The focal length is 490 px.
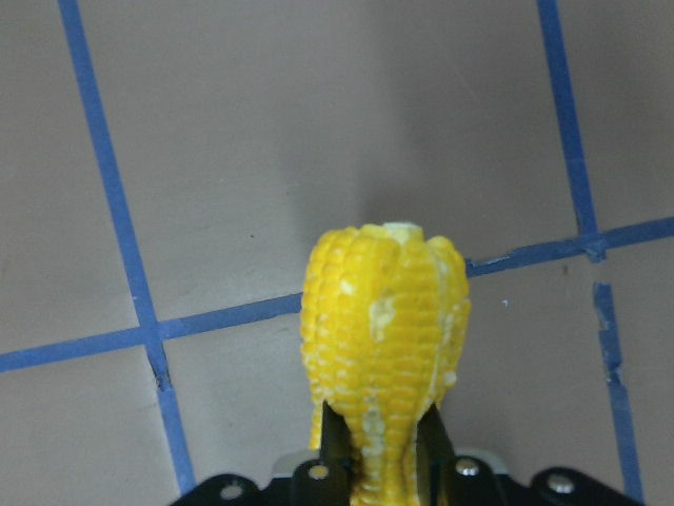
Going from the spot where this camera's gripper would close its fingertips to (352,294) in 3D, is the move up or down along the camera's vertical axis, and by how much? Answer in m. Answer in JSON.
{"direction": "up", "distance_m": 0.046}

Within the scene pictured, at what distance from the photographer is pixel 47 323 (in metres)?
0.263

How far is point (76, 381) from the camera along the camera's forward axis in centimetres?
26.4

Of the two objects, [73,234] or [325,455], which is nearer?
[325,455]

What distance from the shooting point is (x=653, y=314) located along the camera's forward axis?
256 mm

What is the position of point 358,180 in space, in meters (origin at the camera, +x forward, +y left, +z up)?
(0.254, -0.009, 0.037)

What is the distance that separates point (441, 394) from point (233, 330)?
0.139 metres

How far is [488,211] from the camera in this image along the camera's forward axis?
0.254 meters

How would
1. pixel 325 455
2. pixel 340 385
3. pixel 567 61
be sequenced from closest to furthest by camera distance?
pixel 325 455 → pixel 340 385 → pixel 567 61

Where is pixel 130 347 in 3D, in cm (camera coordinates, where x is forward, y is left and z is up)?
(26.3, 11.4, -5.1)

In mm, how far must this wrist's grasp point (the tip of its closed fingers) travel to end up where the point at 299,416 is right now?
113

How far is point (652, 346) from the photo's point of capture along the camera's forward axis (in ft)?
0.842

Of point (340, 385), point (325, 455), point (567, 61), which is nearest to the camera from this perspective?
point (325, 455)

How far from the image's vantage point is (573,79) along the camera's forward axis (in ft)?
0.816

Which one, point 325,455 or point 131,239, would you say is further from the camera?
point 131,239

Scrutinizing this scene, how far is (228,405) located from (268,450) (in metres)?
0.033

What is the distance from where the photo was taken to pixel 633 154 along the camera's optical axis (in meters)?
0.250

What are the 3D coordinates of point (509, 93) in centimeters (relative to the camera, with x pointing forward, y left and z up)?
(25.0, -8.6, 8.1)

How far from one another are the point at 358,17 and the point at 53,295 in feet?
0.715

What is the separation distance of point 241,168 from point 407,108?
91 mm

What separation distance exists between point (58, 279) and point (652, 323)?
0.317 metres

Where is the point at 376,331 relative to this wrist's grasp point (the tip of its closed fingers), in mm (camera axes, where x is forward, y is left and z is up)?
(-17, 2, 35)

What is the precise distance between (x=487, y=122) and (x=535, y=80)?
0.032 m

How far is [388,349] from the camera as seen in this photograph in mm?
144

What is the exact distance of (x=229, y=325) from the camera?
26.1cm

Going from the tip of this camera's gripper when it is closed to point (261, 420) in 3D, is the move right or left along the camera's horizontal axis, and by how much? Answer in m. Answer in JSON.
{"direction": "left", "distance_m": 0.055}

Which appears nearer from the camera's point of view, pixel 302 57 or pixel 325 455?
pixel 325 455
